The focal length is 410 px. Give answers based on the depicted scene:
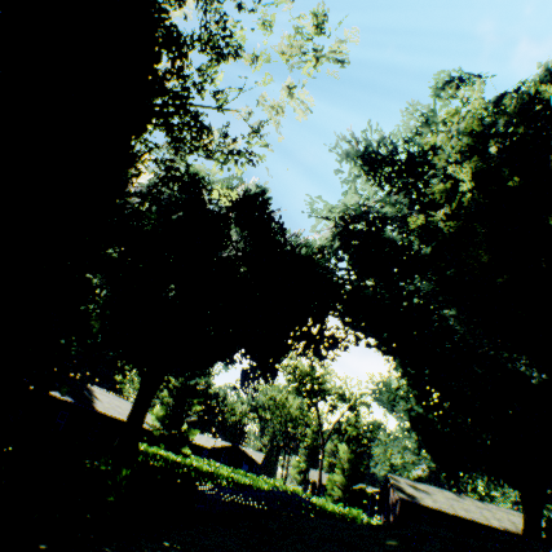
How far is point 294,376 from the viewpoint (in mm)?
60173

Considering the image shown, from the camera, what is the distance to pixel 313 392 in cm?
6329

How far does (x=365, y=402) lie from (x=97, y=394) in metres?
38.3

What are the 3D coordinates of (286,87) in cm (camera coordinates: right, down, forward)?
(31, -628, 1349)

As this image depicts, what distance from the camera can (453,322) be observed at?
3141 centimetres

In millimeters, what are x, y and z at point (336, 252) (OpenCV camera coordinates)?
(4815, -1975, 34203)

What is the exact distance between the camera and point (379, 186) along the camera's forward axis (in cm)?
3412

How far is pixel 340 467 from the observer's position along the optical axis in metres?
68.4

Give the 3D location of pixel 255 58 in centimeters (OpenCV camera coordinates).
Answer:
(-67, -674, 1245)

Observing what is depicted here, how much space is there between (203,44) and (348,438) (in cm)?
5625

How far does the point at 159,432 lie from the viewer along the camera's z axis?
64.2 metres

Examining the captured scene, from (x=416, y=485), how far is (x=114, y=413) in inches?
1345

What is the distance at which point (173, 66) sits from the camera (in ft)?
40.7

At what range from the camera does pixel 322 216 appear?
111 ft

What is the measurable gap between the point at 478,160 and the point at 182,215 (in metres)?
21.4

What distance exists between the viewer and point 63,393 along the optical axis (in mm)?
16528
